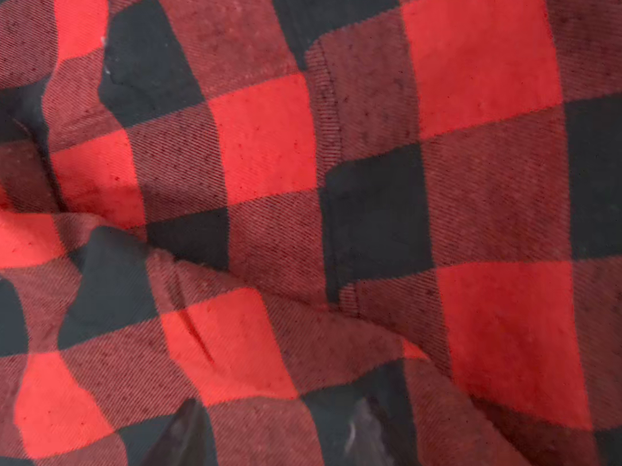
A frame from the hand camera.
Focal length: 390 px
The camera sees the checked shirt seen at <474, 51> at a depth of 4.4 inches.
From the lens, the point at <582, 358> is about 4.6 inches away.
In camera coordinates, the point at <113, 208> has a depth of 6.2 inches.
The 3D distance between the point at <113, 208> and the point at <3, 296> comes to 2.2 inches.
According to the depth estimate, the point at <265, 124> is 5.4 inches from the camera.
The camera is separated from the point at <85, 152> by 6.1 inches.
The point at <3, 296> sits 6.0 inches from the camera.
